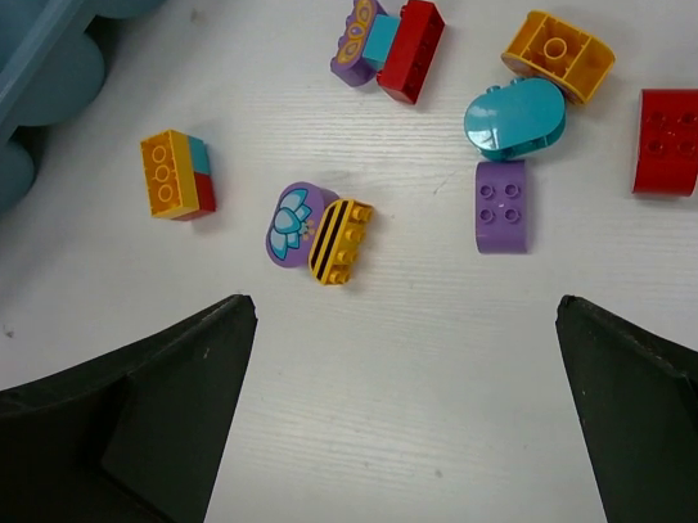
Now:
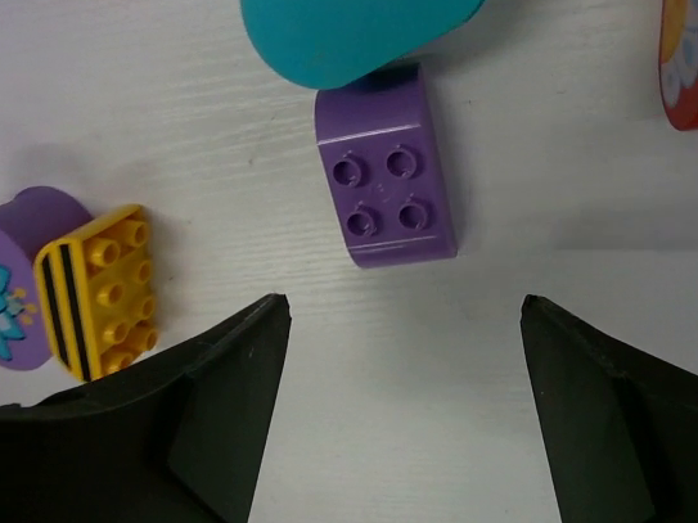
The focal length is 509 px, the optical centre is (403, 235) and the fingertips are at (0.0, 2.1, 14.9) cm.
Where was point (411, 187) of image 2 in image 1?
[513, 202]
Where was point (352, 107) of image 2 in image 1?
[494, 167]
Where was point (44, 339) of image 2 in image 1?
[308, 250]
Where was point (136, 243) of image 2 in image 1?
[366, 219]
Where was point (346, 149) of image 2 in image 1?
[488, 181]
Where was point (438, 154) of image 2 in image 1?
[527, 195]
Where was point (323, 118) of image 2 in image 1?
[480, 170]
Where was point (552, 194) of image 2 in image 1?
[578, 228]
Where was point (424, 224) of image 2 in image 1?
[516, 219]
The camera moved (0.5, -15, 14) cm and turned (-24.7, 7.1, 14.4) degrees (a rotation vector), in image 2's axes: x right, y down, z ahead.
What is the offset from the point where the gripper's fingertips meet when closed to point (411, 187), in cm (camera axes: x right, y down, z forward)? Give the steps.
In image 1: (513, 202)
Lens distortion: small
Corrected for the turn = (513, 202) rotated by (24.7, -7.1, -14.4) degrees = (416, -58)
Shift in y = -58 − 187 = -245 px
Pixels from centre = -58 − 235 = -293 px
Depth = (focal length × move down − pixels from centre × move ahead) / shift = (509 × (-15) − (-293) × 14) / (-245) = (-7635 − (-4102)) / (-245) = -3533 / (-245) = 14.4 cm
Right of the camera = (x − centre x) × depth / focal length = (411 − 403) × 14.4 / 509 = 0.2 cm
Down from the camera = (y − centre y) × depth / focal length = (187 − 235) × 14.4 / 509 = -1.4 cm
From the fingertips = (right, down, depth) − fingertips = (0.2, -1.4, 14.4) − (0.0, 2.1, 14.9) = (0.2, -3.5, -0.5) cm
Would closing now pinch that exact spot? no
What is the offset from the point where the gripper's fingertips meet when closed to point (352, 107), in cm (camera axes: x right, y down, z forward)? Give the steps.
In image 1: (494, 167)
Lens distortion: small
Corrected for the turn = (494, 167) rotated by (24.7, -7.1, -14.4) degrees = (386, -99)
Shift in y = -99 − 107 = -206 px
Pixels from centre = -99 − 235 = -334 px
Depth = (focal length × move down − pixels from centre × move ahead) / shift = (509 × (-15) − (-334) × 14) / (-206) = (-7635 − (-4676)) / (-206) = -2959 / (-206) = 14.4 cm
Right of the camera = (x − centre x) × depth / focal length = (352 − 403) × 14.4 / 509 = -1.4 cm
Down from the camera = (y − centre y) × depth / focal length = (107 − 235) × 14.4 / 509 = -3.6 cm
From the fingertips = (right, down, depth) − fingertips = (-1.4, -3.6, 14.4) − (0.0, 2.1, 14.9) = (-1.4, -5.7, -0.5) cm
Would closing now pinch that exact spot? no
